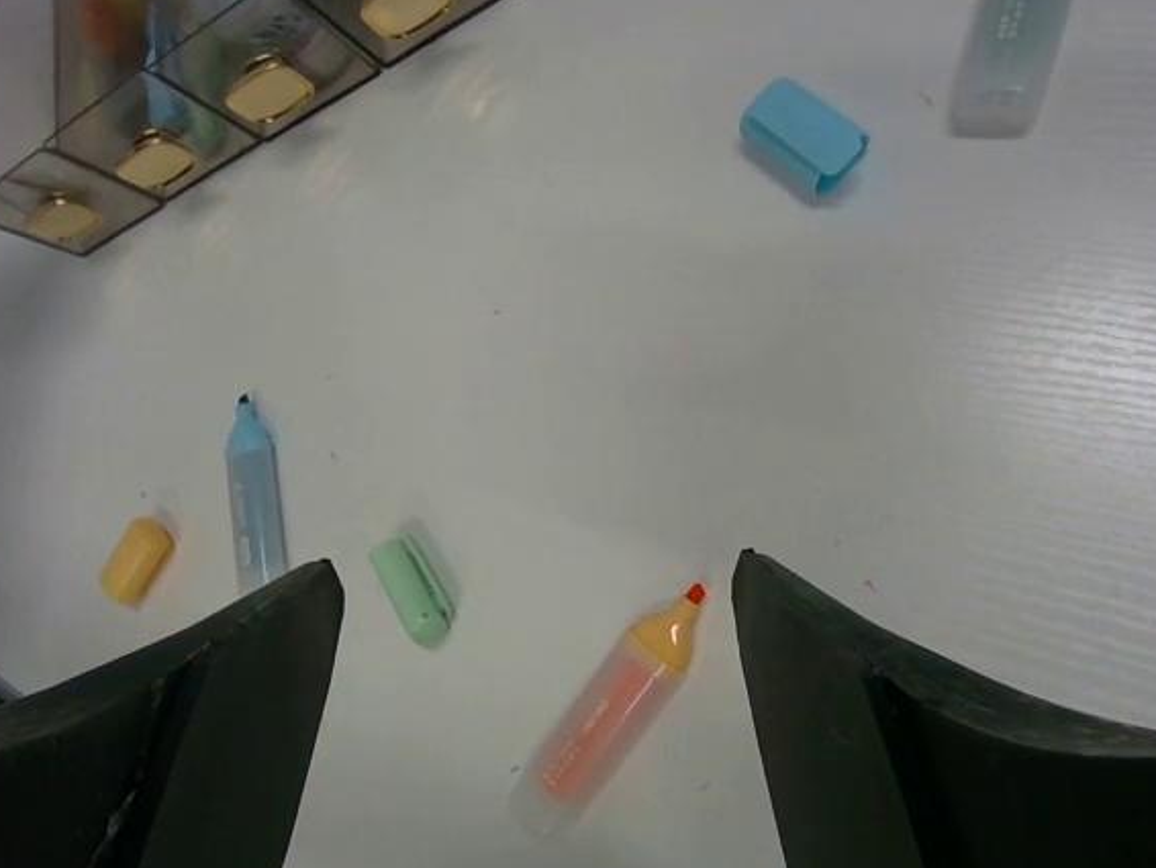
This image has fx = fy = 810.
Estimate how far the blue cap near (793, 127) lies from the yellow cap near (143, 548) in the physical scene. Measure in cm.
It's about 34 centimetres.

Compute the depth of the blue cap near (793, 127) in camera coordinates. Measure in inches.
About 10 inches.

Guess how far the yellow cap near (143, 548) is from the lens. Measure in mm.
The depth is 387 millimetres.

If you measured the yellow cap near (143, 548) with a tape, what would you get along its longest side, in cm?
I'd say 4 centimetres.

